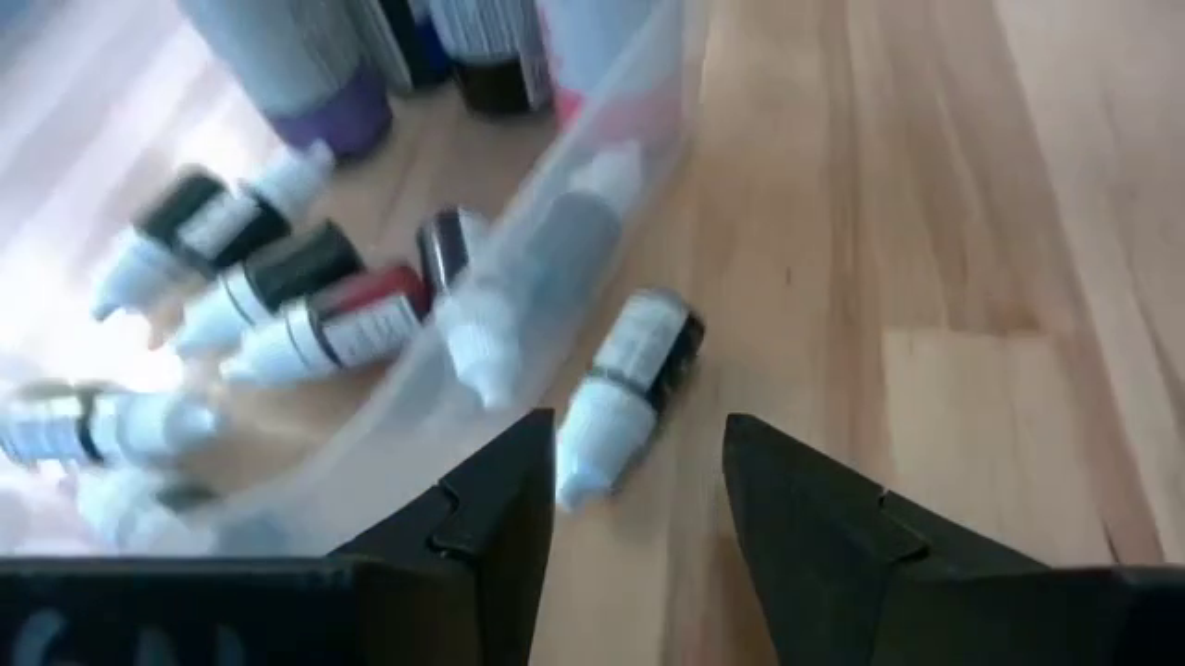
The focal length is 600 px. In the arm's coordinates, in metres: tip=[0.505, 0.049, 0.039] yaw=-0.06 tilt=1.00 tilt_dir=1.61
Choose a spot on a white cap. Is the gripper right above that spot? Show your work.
White cap: pixel (602, 437)
Where the gripper would land: (662, 501)
Offset right in the picture ≈ -0.011 m
Offset up in the picture ≈ 0.008 m
Picture right, in the arm's axes = (cos(yaw), sin(yaw)) = (cos(-0.06), sin(-0.06)) = (0.998, -0.060)
Picture up, in the arm's axes = (-sin(yaw), cos(yaw)) = (0.060, 0.998)
Move = offset right × picture right + offset up × picture up = -0.011 × (0.998, -0.060) + 0.008 × (0.060, 0.998) = (-0.010, 0.009) m
Goal = tip + move = (0.505, 0.049) + (-0.010, 0.009) = (0.495, 0.058) m
Distance to move = √((-0.010)² + 0.009²) = 0.013 m
Lined up (within 0.02 m)? 0.013 < 0.02, so yes
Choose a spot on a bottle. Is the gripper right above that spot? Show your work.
Bottle: pixel (648, 352)
Where the gripper would land: (662, 501)
Offset right in the picture ≈ -0.001 m
Offset up in the picture ≈ 0.027 m
Picture right, in the arm's axes = (cos(yaw), sin(yaw)) = (cos(-0.06), sin(-0.06)) = (0.998, -0.060)
Picture up, in the arm's axes = (-sin(yaw), cos(yaw)) = (0.060, 0.998)
Move = offset right × picture right + offset up × picture up = -0.001 × (0.998, -0.060) + 0.027 × (0.060, 0.998) = (0.001, 0.027) m
Goal = tip + move = (0.505, 0.049) + (0.001, 0.027) = (0.506, 0.076) m
Distance to move = √(0.001² + 0.027²) = 0.027 m
Lined up (within 0.02 m)? 0.027 ≥ 0.02, so no
